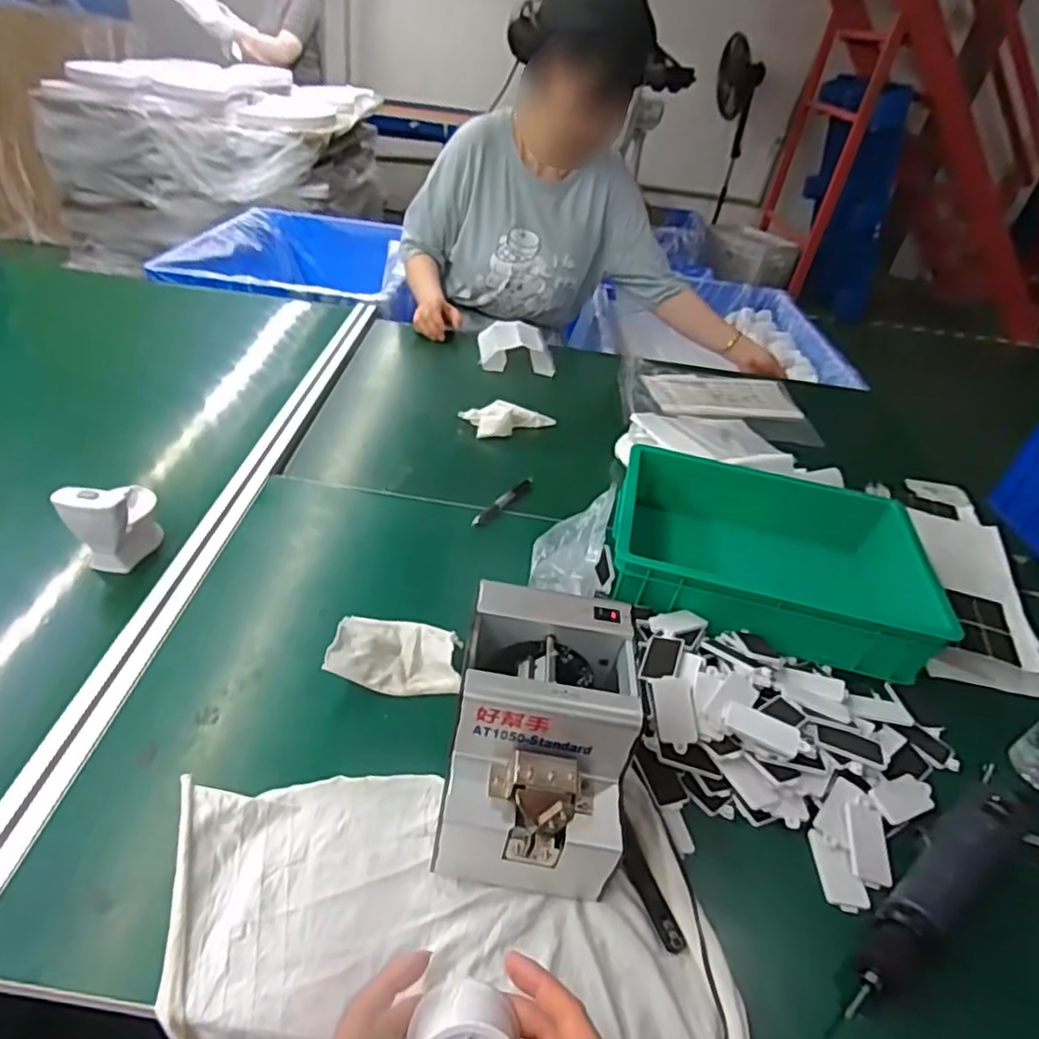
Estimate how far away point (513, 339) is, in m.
1.179
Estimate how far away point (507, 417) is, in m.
0.985
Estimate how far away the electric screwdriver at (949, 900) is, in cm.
49.9
